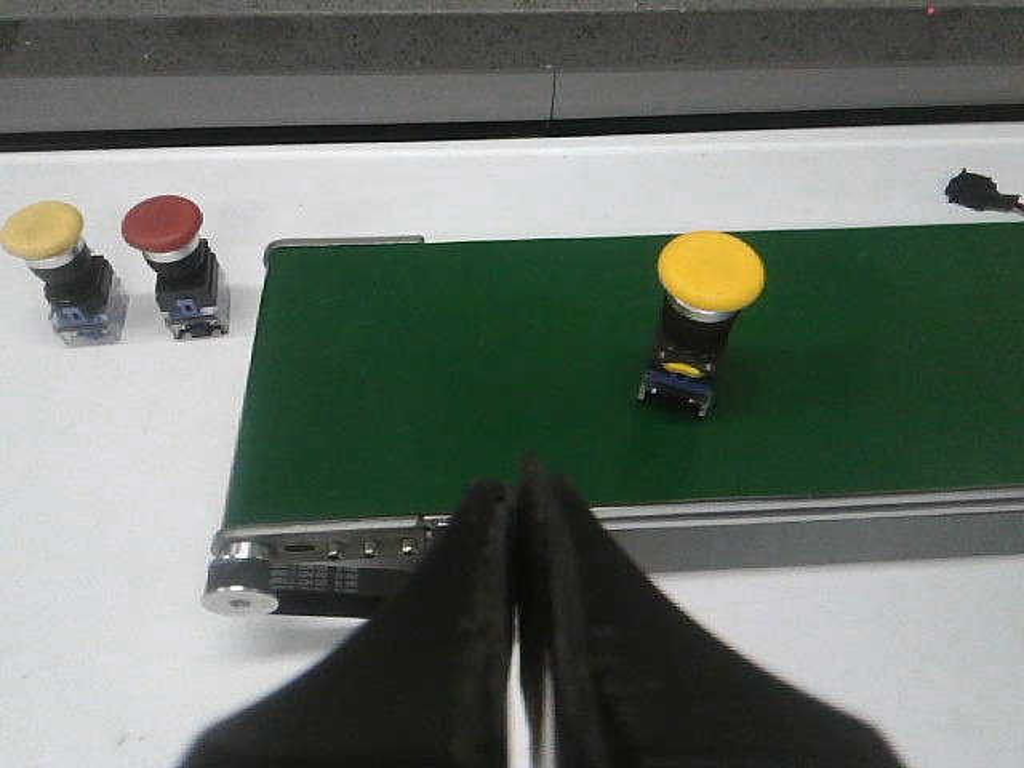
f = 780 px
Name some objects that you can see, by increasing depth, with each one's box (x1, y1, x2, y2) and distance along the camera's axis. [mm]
- black plastic part: [518, 464, 901, 768], 65 mm
- black plastic part: [182, 482, 512, 768], 66 mm
- black plastic part: [648, 294, 738, 374], 306 mm
- black plastic part: [30, 246, 114, 314], 415 mm
- black plastic part: [147, 238, 219, 312], 419 mm
- black plastic part: [946, 168, 1022, 211], 518 mm

